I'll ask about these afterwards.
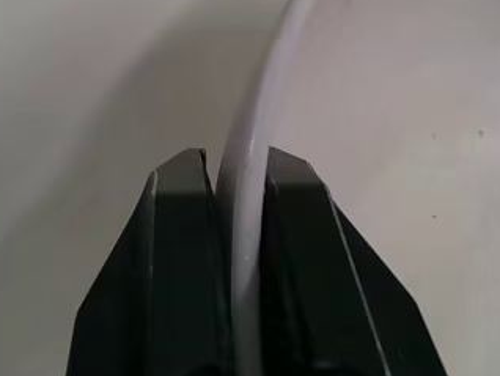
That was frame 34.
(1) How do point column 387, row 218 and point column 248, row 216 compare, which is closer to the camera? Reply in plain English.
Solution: Point column 248, row 216, I think.
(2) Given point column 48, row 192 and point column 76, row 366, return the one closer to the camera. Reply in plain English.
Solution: Point column 76, row 366.
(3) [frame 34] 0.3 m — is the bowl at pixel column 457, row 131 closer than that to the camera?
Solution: Yes.
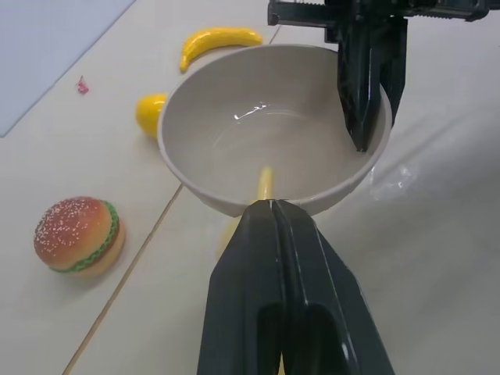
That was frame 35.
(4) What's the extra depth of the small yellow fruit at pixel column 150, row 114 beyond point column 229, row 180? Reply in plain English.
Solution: The gap is 0.194 m.
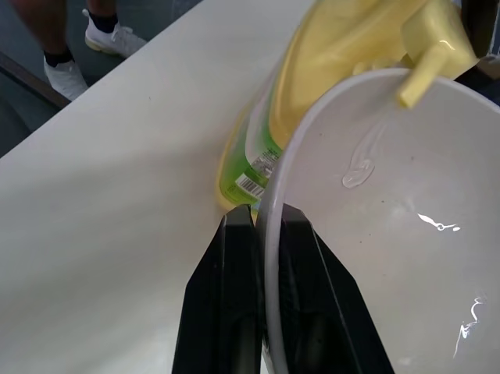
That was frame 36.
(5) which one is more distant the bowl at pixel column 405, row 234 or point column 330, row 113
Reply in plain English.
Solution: Looks like the bowl at pixel column 405, row 234.
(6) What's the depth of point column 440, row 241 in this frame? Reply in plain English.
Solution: Depth: 0.144 m.
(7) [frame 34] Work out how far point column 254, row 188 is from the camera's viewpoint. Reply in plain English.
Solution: About 0.073 m.
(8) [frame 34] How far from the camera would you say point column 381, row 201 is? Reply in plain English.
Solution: About 0.137 m from the camera.
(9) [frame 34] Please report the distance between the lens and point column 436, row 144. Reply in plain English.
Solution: Roughly 0.143 m from the viewpoint.
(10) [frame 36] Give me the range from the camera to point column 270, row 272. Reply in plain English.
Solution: The camera is 0.069 m from point column 270, row 272.
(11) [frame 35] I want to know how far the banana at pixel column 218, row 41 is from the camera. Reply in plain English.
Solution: Estimated at 0.515 m.
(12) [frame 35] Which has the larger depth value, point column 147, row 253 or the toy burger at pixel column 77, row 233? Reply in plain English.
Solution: The more distant is point column 147, row 253.
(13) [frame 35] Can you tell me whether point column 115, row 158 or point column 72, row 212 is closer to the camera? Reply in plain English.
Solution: Point column 72, row 212 sits closer.
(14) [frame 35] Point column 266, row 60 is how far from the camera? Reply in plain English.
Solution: Roughly 0.195 m.
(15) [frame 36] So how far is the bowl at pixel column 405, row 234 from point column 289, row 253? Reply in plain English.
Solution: Around 0.101 m.
